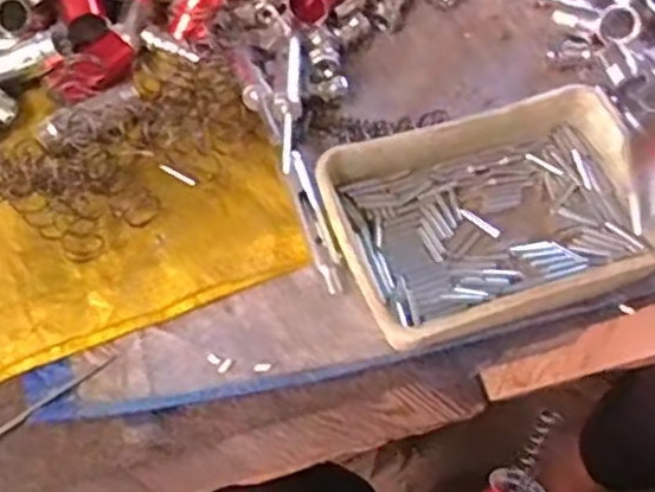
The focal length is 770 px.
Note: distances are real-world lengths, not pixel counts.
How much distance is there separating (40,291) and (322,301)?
0.17 m

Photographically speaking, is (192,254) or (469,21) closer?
(192,254)

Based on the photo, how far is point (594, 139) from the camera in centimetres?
51.5

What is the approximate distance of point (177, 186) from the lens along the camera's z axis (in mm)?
517

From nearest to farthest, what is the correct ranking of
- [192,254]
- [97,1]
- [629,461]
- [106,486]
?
[106,486], [192,254], [97,1], [629,461]

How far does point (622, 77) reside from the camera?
543 mm

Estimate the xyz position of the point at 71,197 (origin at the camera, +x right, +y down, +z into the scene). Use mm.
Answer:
(-159, -30, 486)

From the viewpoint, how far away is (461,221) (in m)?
0.49

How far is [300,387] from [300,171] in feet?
0.47

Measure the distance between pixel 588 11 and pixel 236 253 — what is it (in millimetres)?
328

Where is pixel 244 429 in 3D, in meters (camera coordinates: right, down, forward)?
(-0.046, 0.102, 0.428)

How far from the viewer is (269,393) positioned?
17.19 inches

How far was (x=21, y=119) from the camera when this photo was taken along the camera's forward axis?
54.2 centimetres

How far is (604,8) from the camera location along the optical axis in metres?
0.58

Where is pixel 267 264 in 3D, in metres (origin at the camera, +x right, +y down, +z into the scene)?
(-0.038, 0.012, 0.483)

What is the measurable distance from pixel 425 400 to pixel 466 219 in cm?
12.4

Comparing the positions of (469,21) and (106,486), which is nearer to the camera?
(106,486)

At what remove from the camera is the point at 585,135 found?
1.703ft

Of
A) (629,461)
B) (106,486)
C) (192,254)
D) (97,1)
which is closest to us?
(106,486)

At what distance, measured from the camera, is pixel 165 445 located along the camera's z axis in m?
0.42

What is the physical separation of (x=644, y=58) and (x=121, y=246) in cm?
38.7

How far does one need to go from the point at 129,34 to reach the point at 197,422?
288mm
